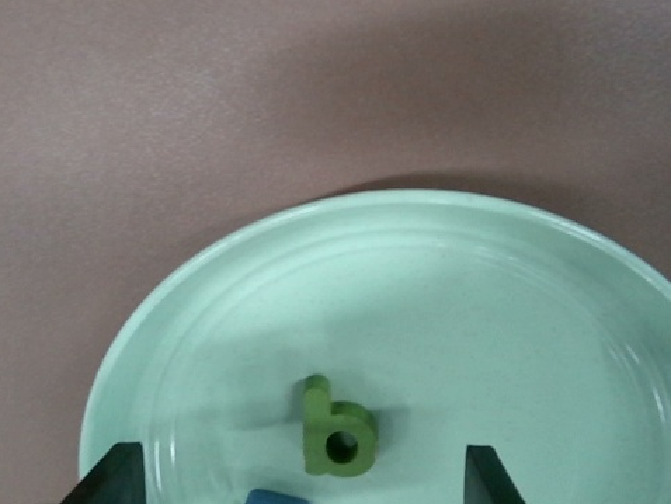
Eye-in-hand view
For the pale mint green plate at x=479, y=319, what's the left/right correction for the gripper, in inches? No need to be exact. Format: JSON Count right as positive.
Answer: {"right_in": 2}
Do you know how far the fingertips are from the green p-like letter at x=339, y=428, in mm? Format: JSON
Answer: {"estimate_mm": 18}
